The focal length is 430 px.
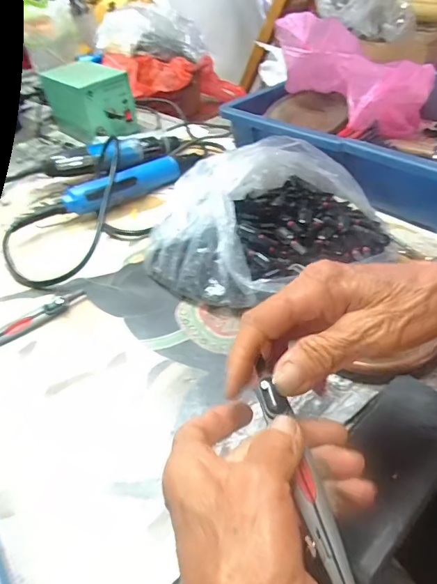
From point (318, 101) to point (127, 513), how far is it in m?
0.553

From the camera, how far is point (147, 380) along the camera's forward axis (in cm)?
35.6

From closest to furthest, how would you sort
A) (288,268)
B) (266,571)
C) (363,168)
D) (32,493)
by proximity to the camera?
(266,571)
(32,493)
(288,268)
(363,168)

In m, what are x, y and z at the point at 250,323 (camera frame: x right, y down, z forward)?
(0.016, 0.016, 0.218)

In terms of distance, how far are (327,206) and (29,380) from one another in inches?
13.41

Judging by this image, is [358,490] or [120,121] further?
[120,121]

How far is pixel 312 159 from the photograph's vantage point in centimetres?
44.8

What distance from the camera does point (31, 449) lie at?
317 mm

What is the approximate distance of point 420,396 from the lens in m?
0.309

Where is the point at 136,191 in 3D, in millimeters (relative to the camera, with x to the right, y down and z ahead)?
(-109, -133, 572)

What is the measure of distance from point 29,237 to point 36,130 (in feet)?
1.177

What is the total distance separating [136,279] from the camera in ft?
1.492

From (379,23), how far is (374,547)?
2.901ft

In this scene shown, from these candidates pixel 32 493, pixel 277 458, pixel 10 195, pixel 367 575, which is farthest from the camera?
pixel 10 195

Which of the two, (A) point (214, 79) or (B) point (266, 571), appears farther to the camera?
(A) point (214, 79)

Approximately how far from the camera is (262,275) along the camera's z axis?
40.2 cm

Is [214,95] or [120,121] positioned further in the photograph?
[214,95]

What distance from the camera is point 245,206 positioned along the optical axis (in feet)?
1.464

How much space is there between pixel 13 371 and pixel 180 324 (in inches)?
5.95

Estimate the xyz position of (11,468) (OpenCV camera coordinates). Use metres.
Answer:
(-0.148, 0.126, 0.307)

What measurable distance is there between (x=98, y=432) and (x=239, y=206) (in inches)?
10.08

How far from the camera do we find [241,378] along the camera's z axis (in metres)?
0.220

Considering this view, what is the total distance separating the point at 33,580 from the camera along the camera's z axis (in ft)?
0.827
